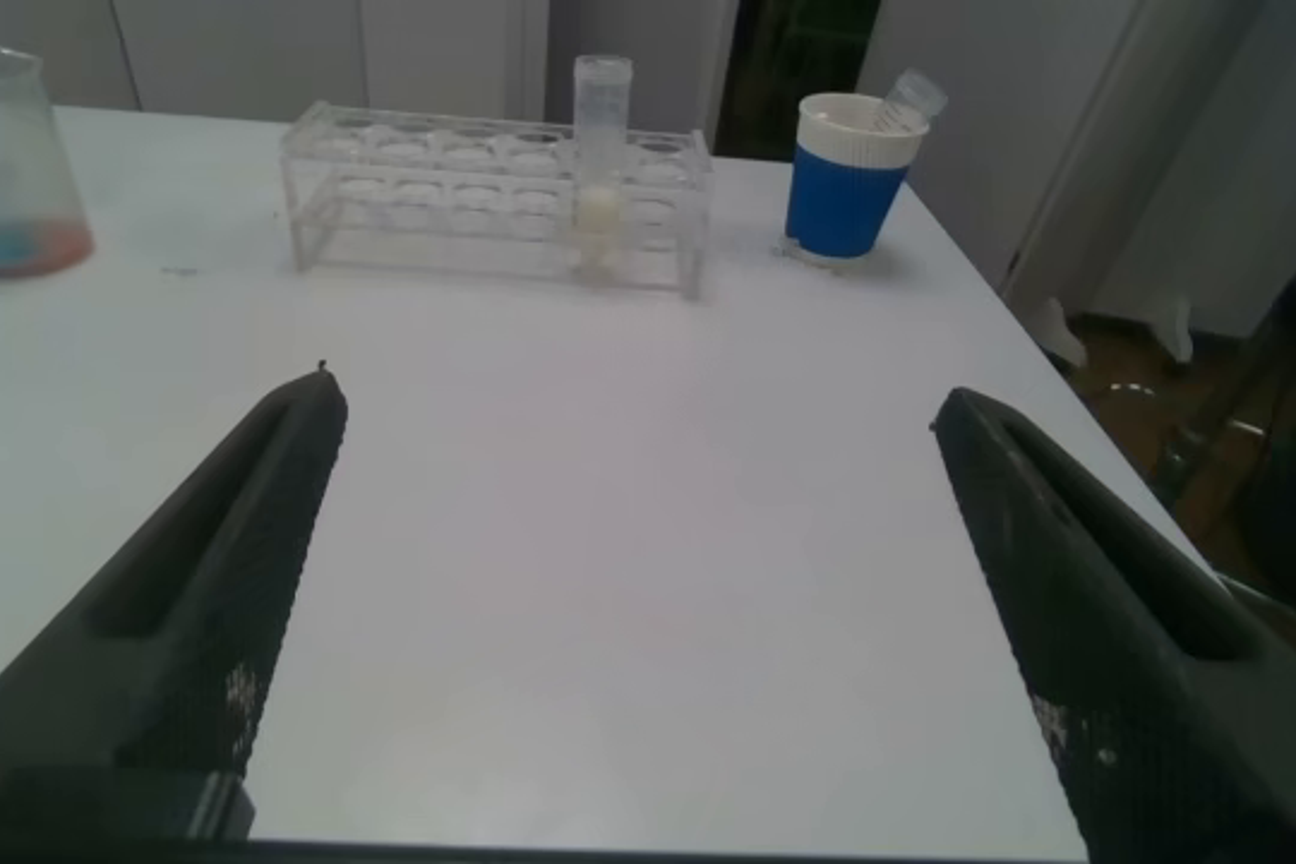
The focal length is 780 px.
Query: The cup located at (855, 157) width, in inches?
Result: 2.5 in
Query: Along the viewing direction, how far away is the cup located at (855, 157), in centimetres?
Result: 45.4 cm
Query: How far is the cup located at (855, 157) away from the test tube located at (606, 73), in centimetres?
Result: 15.8 cm
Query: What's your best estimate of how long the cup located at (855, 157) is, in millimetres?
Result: 103 mm
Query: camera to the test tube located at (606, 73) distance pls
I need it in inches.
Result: 15.9 in
